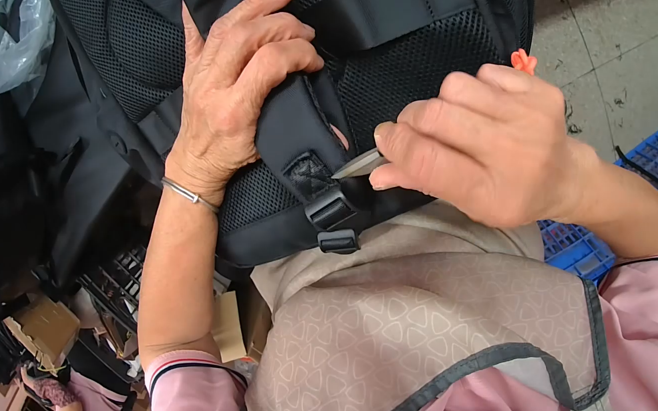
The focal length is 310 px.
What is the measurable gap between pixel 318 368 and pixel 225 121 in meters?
0.160

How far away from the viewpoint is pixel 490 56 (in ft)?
0.489

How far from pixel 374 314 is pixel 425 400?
2.60 inches

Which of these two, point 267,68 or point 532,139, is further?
point 267,68

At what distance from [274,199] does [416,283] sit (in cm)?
13.2

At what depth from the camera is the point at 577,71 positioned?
764 millimetres

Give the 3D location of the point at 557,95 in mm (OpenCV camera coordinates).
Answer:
(106, -53, 108)

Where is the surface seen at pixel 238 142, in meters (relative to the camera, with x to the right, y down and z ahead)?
(-0.056, -0.038, 0.179)

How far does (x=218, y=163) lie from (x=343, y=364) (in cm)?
15.8

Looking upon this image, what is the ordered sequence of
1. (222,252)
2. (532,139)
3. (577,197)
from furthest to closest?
(222,252) > (577,197) > (532,139)

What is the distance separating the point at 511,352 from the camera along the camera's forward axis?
0.123 metres

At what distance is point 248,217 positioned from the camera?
0.259 meters

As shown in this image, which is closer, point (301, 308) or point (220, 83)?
point (220, 83)

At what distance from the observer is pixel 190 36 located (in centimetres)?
16.3

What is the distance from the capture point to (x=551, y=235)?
0.885 meters

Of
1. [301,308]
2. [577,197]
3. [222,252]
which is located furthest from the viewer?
[222,252]

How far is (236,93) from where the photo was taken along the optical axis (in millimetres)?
158

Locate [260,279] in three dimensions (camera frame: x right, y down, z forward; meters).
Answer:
(-0.093, 0.100, 0.401)

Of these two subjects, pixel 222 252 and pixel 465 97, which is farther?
pixel 222 252

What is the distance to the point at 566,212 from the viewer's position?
14.6 centimetres

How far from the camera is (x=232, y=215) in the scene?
261 mm

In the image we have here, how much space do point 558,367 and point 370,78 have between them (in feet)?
0.697

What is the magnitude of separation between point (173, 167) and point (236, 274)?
13.9cm
